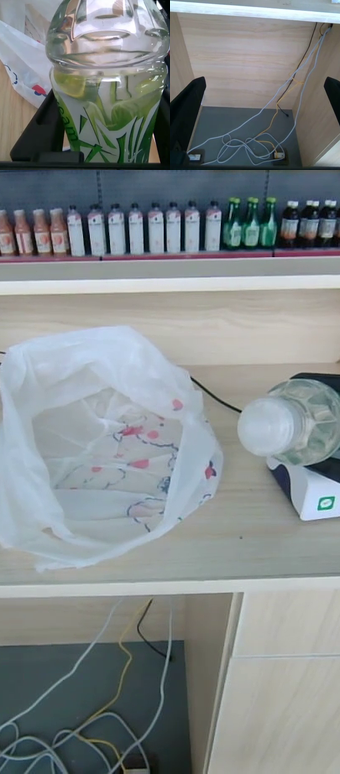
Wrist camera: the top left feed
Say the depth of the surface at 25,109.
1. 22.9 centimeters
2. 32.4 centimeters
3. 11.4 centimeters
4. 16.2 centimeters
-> 1
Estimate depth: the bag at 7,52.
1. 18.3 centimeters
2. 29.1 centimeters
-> 1
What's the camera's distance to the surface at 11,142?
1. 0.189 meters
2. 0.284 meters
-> 1
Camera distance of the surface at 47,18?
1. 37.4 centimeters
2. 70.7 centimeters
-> 1
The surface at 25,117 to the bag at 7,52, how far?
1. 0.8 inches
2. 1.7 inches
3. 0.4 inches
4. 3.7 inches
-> 4
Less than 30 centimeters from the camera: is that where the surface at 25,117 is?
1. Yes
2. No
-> 1
